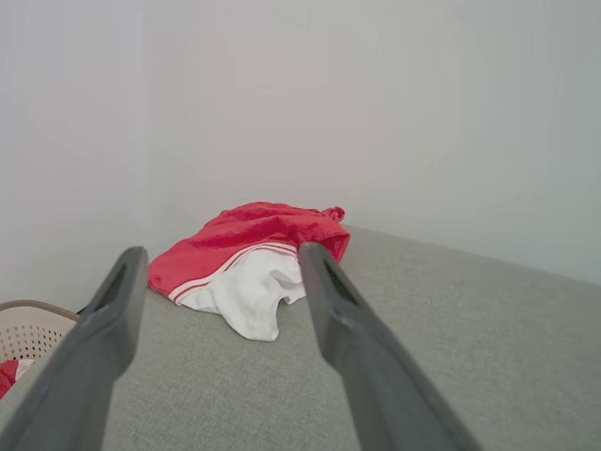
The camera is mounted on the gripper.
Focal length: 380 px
- What is the distance between the camera and the garment seen at <235, 229>?
(A) 80.7 centimeters (B) 30.1 centimeters (C) 49.3 centimeters
- C
- What is the distance between the camera and the surface at <57, 64>?
(A) 85.0 centimeters (B) 60.5 centimeters
- B
- What is the distance between the camera and the surface at <473, 176>?
(A) 124.3 centimeters (B) 67.3 centimeters
- B
- What is the distance between the camera and the surface at <239, 414>?
(A) 27.8 centimeters (B) 6.9 centimeters (C) 55.5 centimeters (D) 13.9 centimeters
- A
- What is the distance between the camera and the surface at <592, 36>?
(A) 56.7 centimeters (B) 27.1 centimeters (C) 13.0 centimeters
- A
